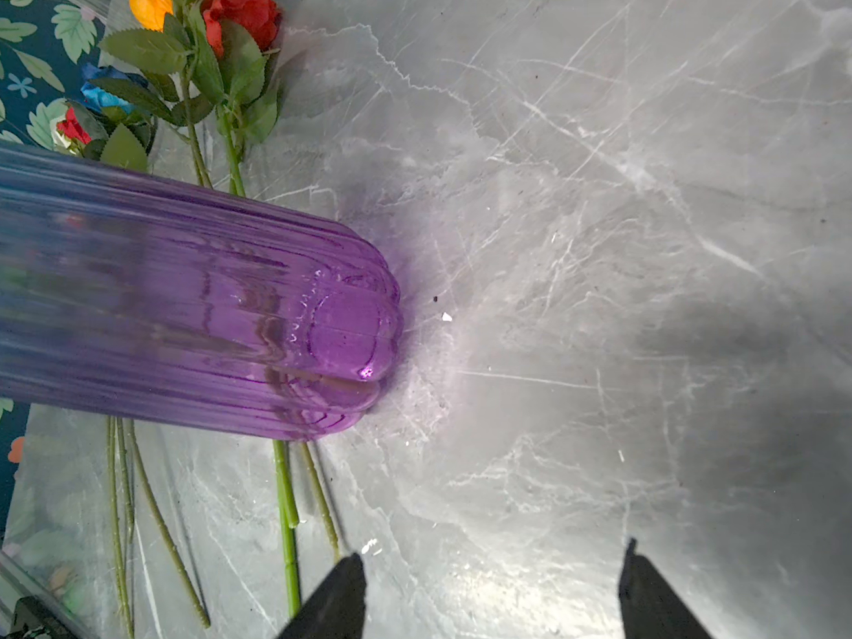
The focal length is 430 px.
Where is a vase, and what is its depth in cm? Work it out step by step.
Position in the image: (43, 276)
Opposite edges: (77, 408), (130, 172)
Apparent span = √((130 − 77)² + (408 − 172)²) = 242 px
True span ≈ 8.0 cm
Distance = focal length × true span ÷ apparent span = 430 × 8.0 ÷ 242 = 14.2 cm
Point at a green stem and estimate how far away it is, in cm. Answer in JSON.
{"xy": [138, 460], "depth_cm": 36.0}
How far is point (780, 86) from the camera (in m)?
0.150
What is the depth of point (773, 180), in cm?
14.7
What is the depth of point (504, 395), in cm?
18.9
